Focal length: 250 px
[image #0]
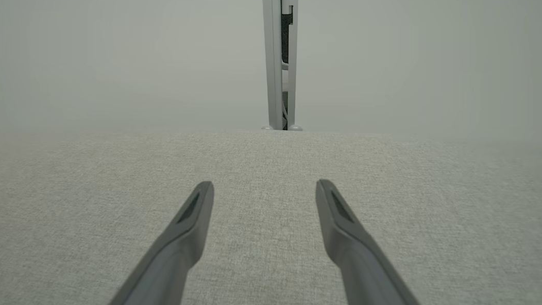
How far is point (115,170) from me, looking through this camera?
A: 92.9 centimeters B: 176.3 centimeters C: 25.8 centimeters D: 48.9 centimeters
C
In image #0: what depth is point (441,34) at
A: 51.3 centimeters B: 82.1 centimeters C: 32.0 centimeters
A
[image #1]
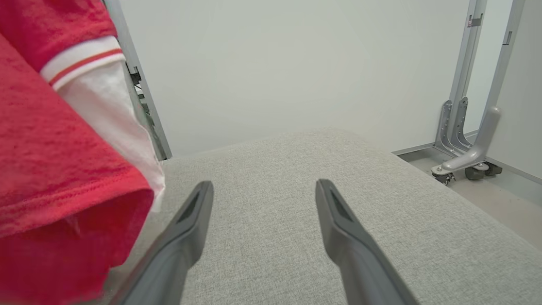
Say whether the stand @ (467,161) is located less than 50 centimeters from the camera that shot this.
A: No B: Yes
A
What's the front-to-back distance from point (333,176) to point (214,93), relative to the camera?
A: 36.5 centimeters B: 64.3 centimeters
A
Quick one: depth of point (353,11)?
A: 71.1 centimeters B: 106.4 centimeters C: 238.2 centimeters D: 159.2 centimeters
A
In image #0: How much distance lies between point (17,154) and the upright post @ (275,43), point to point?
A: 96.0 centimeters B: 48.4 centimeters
B
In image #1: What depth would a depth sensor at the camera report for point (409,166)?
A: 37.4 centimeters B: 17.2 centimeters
A
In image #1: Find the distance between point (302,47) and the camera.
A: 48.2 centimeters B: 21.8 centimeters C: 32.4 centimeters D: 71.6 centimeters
D
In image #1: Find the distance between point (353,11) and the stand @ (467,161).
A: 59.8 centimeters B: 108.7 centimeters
A
